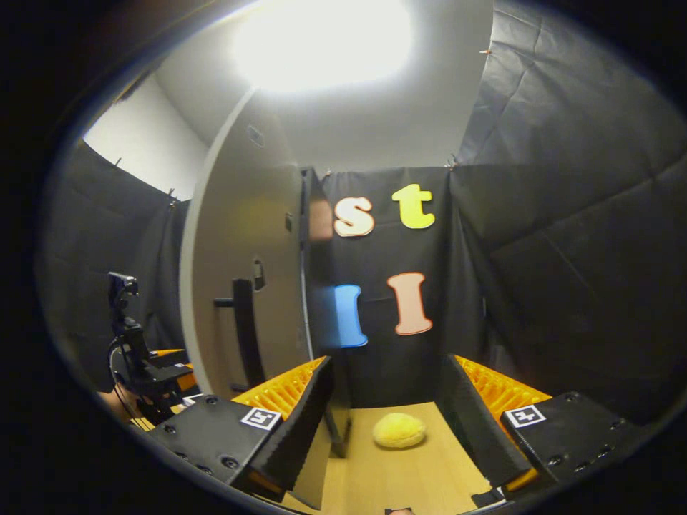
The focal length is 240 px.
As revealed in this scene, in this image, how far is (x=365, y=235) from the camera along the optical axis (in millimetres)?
1011

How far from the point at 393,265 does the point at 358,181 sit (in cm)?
52.5

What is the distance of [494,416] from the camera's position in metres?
0.055

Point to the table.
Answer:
[401, 479]

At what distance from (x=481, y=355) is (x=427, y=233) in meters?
0.670

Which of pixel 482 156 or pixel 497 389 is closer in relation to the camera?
pixel 497 389

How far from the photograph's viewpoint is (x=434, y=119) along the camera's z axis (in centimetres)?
122.1

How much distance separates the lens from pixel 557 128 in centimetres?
21.7

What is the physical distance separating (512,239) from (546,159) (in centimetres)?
29.7

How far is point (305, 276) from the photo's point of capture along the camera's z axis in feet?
1.674

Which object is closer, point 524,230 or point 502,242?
point 524,230

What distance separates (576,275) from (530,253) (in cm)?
17.4

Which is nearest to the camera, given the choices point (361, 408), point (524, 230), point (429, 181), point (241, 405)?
point (241, 405)

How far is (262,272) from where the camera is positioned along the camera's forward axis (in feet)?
1.148

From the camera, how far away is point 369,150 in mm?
1217

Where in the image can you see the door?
[237, 286]

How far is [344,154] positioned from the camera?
1232 mm

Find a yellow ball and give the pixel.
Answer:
(398,430)

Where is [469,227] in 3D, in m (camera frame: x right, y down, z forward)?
(0.529, -0.149, 0.861)

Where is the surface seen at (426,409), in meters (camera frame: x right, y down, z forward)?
(0.312, 0.734, 0.717)
